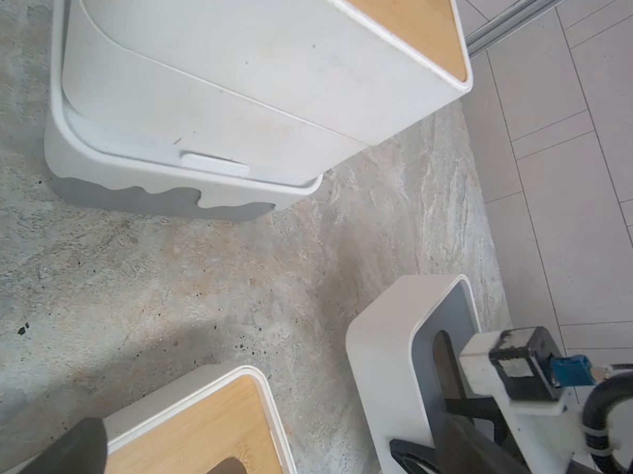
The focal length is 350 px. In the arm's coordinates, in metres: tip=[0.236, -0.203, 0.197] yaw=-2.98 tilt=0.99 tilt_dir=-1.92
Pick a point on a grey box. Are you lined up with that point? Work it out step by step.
Grey box: pixel (386, 351)
Spot straight below the gripper: (110, 392)
Error right in the picture ≈ 0.181 m
Error up in the picture ≈ 0.024 m
Picture right, in the arm's axes = (cos(yaw), sin(yaw)) = (cos(-2.98), sin(-2.98)) = (-0.987, -0.161)
Picture up, in the arm's axes = (-sin(yaw), cos(yaw)) = (0.161, -0.987)
Move = error right · picture right + error up · picture up = 0.181 · (-0.987, -0.161) + 0.024 · (0.161, -0.987) = (-0.175, -0.053) m
Goal = tip + move = (0.236, -0.203) + (-0.175, -0.053) = (0.061, -0.256) m
Length of the move = √((-0.175)² + (-0.053)²) = 0.183 m
Lined up (within 0.02 m)? 0.183 ≥ 0.02, so no
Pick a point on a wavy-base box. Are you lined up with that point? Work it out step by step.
Wavy-base box: pixel (163, 194)
Spot straight below the gripper: (110, 392)
Error right in the picture ≈ 0.004 m
Error up in the picture ≈ 0.116 m
Picture right, in the arm's axes = (cos(yaw), sin(yaw)) = (cos(-2.98), sin(-2.98)) = (-0.987, -0.161)
Picture up, in the arm's axes = (-sin(yaw), cos(yaw)) = (0.161, -0.987)
Move = error right · picture right + error up · picture up = 0.004 · (-0.987, -0.161) + 0.116 · (0.161, -0.987) = (0.015, -0.115) m
Goal = tip + move = (0.236, -0.203) + (0.015, -0.115) = (0.251, -0.318) m
Length of the move = √(0.015² + (-0.115)²) = 0.116 m
Lined up (within 0.02 m)? 0.116 ≥ 0.02, so no
